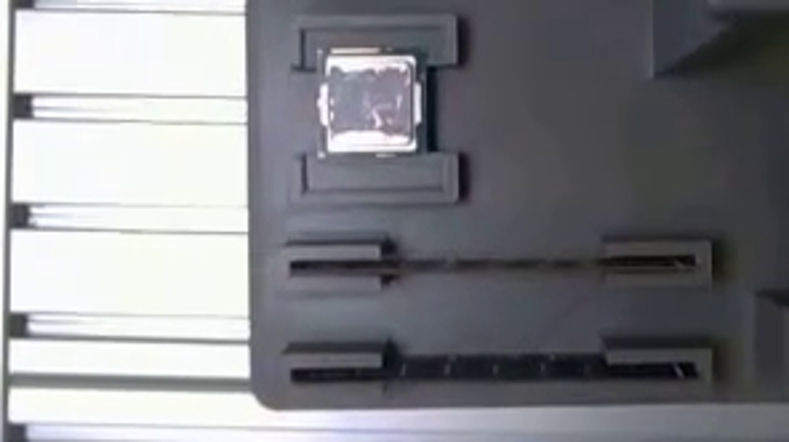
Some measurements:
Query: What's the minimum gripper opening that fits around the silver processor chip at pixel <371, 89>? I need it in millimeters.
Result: 35 millimeters.
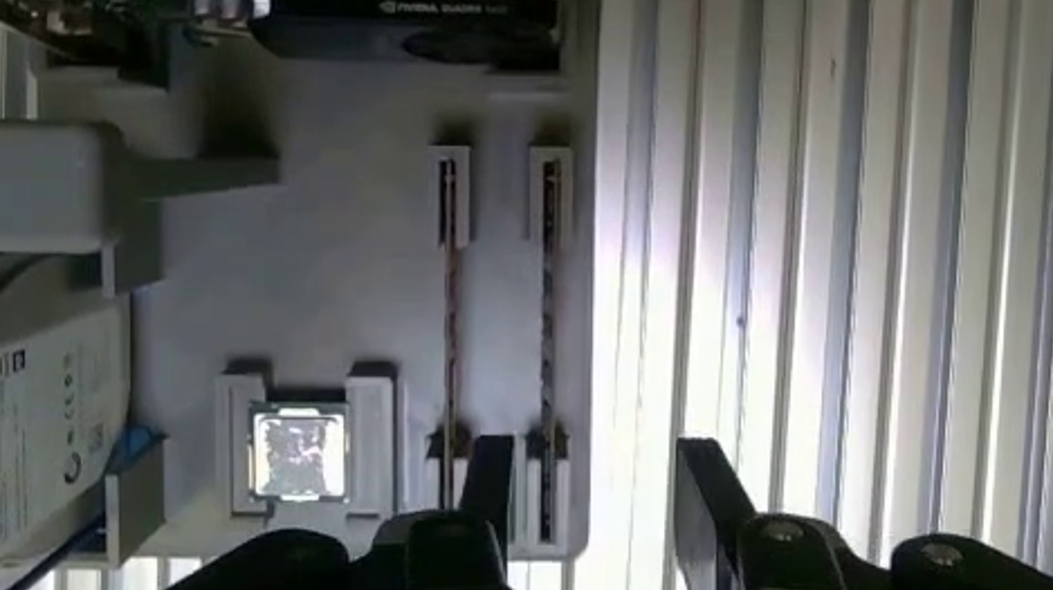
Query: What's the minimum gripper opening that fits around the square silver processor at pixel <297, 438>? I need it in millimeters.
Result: 34 millimeters.
